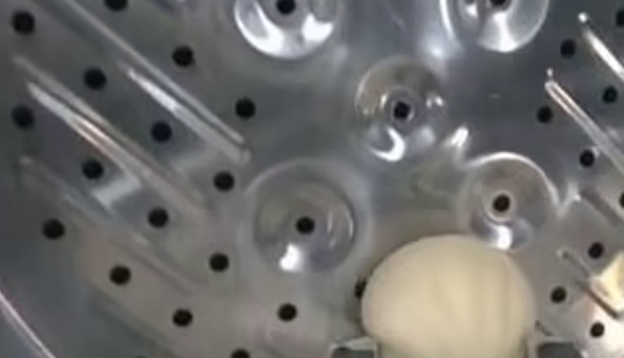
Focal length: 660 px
Would the point at 478,232 be more than 20 inches from the camera in this shot? (Y/N) N
For this image, determine the depth of the point at 218,315. Measure in inches. Estimated at 9.0 inches.
How far is the point at 266,107 from me, looking through this camera? Measure in inches. The depth is 8.7 inches.
Estimate the distance from the camera to the point at 480,129. Measure in inches. Roughly 9.0 inches from the viewpoint.
